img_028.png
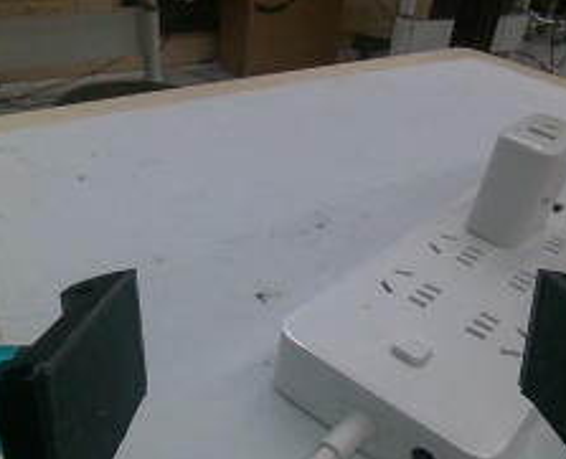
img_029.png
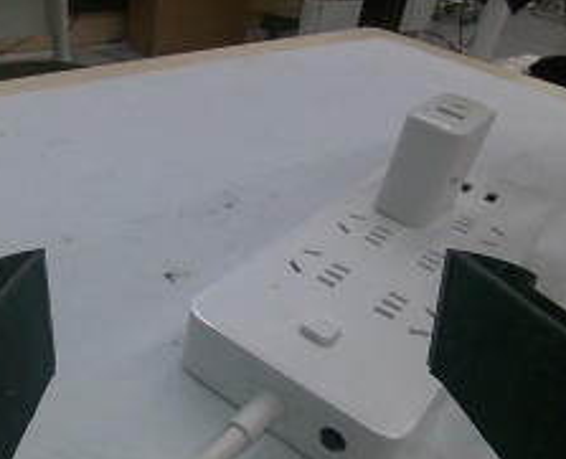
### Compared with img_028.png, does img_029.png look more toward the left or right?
right

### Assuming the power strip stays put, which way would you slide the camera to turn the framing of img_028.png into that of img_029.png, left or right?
right

